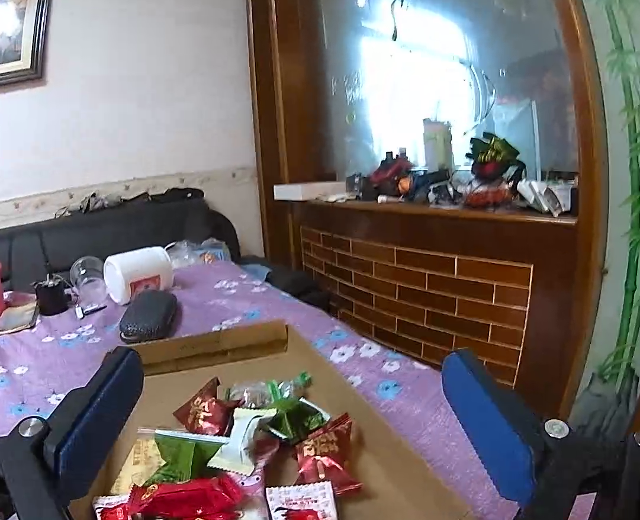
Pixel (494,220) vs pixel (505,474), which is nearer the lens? pixel (505,474)
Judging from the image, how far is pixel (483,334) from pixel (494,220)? 291 millimetres
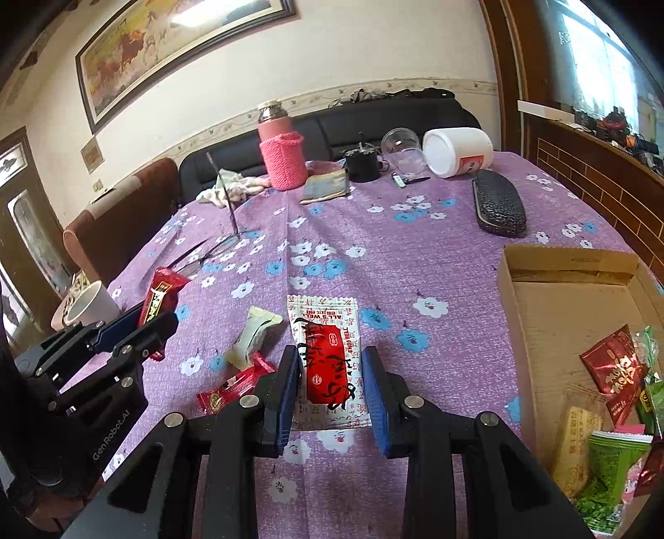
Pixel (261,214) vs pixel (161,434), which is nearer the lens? pixel (161,434)
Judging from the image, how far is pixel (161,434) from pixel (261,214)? 405 millimetres
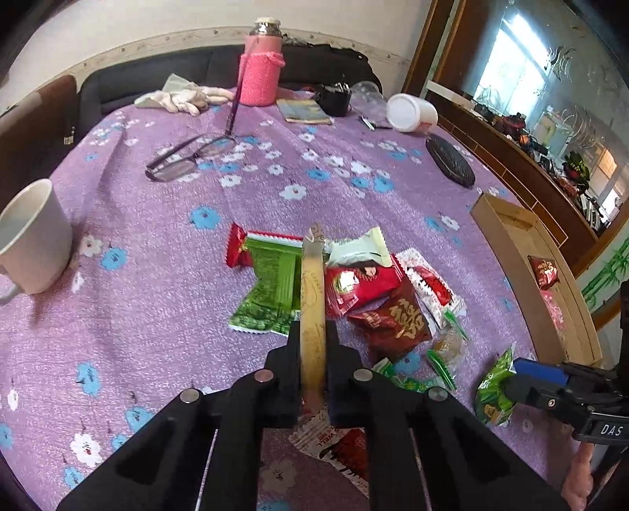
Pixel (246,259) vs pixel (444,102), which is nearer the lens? pixel (246,259)
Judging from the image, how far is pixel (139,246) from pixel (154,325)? 71 millimetres
